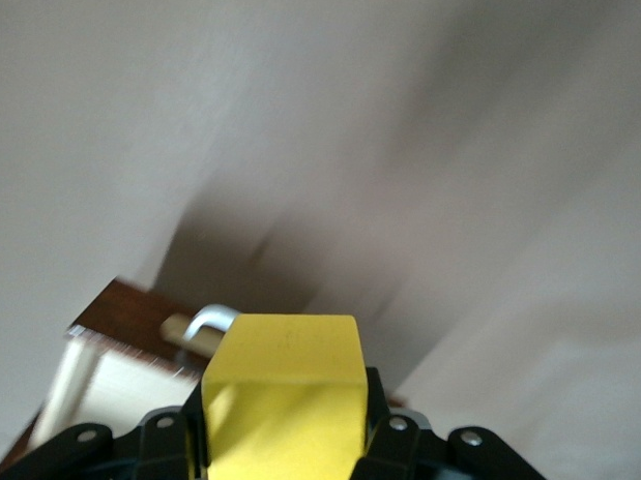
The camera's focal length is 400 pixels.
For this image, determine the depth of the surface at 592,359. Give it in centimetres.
53.6 centimetres
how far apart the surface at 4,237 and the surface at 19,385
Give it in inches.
9.9 inches
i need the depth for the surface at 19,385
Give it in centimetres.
57.7 centimetres
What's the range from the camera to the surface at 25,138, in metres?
0.412 metres
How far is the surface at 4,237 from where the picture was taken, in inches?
18.3 inches
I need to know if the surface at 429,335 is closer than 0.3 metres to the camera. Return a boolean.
false
